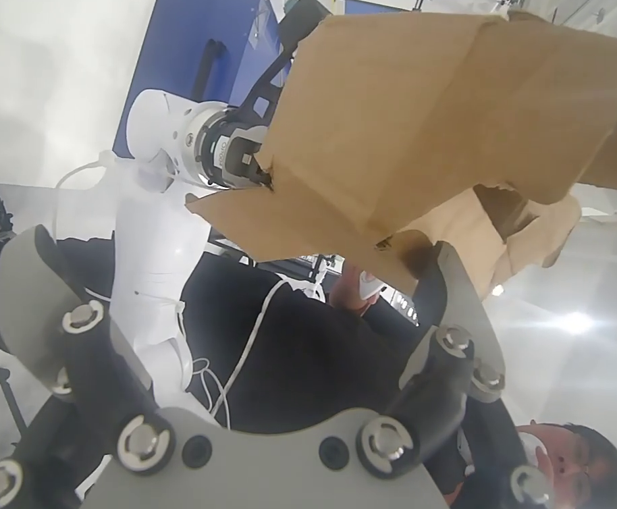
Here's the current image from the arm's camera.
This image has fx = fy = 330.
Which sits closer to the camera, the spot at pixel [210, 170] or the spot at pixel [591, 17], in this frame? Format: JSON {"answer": "spot at pixel [210, 170]"}
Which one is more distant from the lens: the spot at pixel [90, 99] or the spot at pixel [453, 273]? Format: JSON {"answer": "spot at pixel [90, 99]"}
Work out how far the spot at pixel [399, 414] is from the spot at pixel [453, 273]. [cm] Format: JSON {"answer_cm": 5.7}
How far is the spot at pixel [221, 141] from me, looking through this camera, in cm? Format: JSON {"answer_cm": 24.5}
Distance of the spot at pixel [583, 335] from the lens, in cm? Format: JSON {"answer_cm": 509.4}
